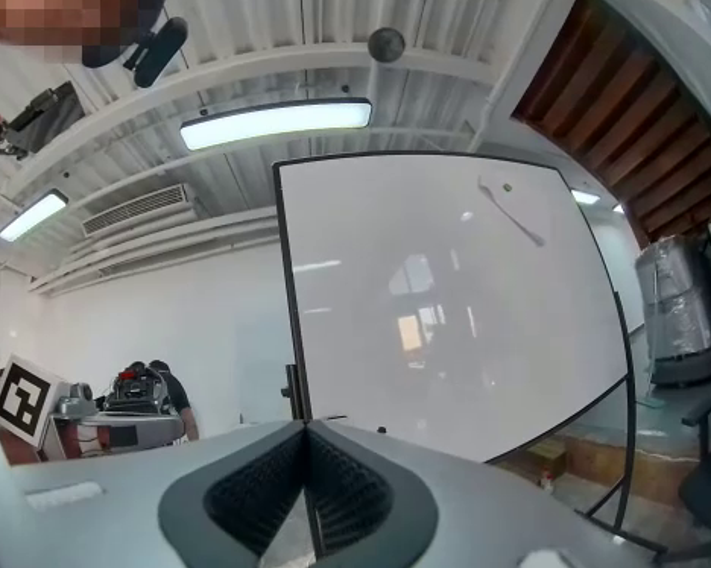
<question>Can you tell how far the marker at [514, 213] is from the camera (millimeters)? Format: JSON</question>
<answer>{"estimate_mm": 685}</answer>
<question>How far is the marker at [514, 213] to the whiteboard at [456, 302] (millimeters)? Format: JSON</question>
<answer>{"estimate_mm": 402}</answer>
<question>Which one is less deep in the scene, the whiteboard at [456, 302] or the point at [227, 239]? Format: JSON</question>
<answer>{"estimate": "whiteboard at [456, 302]"}</answer>
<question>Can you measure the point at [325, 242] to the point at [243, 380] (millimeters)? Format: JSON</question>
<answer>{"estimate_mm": 2126}</answer>
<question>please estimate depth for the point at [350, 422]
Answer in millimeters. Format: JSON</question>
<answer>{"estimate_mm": 426}</answer>
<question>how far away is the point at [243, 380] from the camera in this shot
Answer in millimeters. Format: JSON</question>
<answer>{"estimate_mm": 2039}</answer>
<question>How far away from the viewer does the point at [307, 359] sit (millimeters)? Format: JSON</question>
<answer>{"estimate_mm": 458}</answer>
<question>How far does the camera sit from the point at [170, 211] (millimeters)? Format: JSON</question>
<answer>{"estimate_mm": 1808}</answer>
